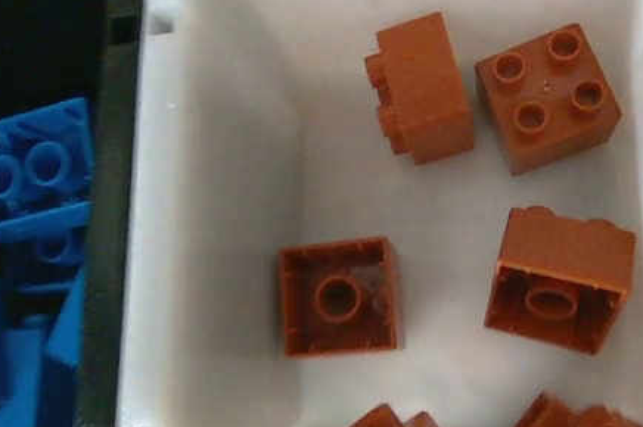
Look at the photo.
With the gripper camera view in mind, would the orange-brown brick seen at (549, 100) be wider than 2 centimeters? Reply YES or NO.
YES.

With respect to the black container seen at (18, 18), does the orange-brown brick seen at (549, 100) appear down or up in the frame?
down

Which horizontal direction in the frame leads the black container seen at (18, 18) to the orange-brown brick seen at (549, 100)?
right

